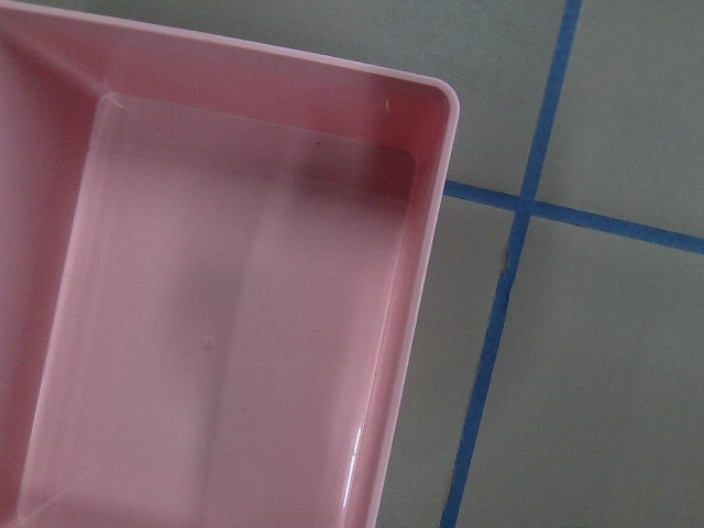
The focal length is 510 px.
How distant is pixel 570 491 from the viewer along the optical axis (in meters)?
0.334

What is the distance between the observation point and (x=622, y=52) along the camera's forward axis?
0.335 metres

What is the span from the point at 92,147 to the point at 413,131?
0.218 metres

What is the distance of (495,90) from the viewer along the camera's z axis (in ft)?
1.111

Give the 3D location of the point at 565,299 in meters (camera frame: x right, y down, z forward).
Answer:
(0.140, 0.025, 0.335)

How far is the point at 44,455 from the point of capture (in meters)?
0.348

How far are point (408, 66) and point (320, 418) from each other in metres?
0.243

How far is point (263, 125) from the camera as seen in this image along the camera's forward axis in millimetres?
345

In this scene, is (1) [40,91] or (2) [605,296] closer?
(1) [40,91]

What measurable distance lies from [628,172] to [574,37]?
96 millimetres

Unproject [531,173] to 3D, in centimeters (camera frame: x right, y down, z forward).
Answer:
(11.8, -5.9, 33.7)

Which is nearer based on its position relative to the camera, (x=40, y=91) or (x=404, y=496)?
(x=40, y=91)

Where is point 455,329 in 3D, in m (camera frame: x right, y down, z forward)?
(0.068, 0.045, 0.338)

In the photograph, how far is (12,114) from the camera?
283 mm

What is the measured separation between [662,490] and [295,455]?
242 millimetres

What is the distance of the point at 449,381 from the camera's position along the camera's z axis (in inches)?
13.31

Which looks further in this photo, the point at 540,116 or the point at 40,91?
the point at 540,116

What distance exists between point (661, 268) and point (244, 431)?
29.6 centimetres

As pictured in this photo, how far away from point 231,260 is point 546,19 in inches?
10.43

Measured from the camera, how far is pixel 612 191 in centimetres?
33.5

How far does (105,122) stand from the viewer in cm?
34.8
